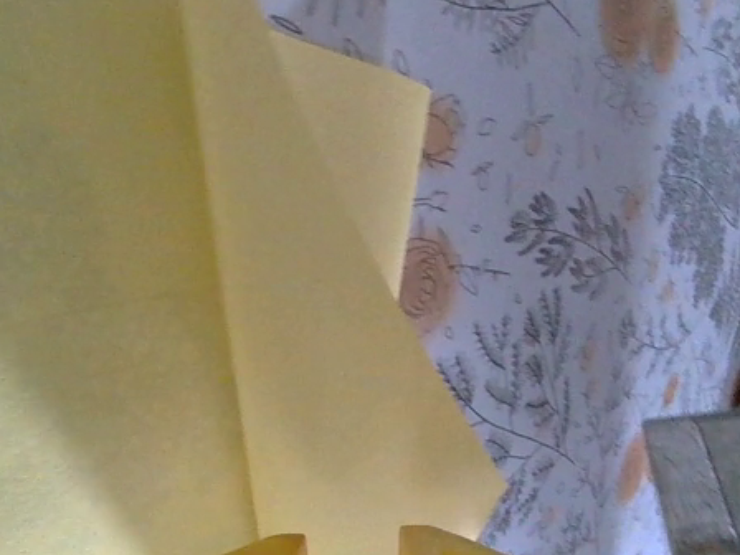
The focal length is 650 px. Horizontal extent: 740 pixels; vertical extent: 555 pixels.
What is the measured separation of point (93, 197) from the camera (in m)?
0.099

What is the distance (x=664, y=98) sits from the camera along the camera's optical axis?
0.278 metres

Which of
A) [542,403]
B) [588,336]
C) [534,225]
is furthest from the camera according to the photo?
[588,336]

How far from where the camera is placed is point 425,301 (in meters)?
0.169

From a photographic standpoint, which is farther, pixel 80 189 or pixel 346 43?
pixel 346 43

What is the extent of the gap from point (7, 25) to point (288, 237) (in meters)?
0.054

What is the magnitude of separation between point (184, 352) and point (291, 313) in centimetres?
2.1

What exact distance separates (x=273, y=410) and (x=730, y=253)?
14.80 inches

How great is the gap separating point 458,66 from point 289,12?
0.057 metres

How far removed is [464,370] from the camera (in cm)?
19.0

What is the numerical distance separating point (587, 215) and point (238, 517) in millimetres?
168

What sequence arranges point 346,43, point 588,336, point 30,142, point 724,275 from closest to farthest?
point 30,142 < point 346,43 < point 588,336 < point 724,275

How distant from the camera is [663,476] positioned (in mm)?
106

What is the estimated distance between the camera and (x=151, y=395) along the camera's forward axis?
0.111 metres

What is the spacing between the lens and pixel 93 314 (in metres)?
0.101

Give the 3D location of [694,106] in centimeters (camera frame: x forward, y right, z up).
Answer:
(31.0, 15.0, 7.9)

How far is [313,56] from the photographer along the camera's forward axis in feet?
0.424

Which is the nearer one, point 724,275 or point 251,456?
point 251,456

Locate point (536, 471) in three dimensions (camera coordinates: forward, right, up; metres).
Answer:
(0.238, 0.062, -0.073)

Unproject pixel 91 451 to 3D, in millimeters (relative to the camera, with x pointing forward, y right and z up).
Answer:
(104, -47, -29)

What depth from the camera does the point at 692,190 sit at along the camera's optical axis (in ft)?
1.077

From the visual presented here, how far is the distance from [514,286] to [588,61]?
80 mm
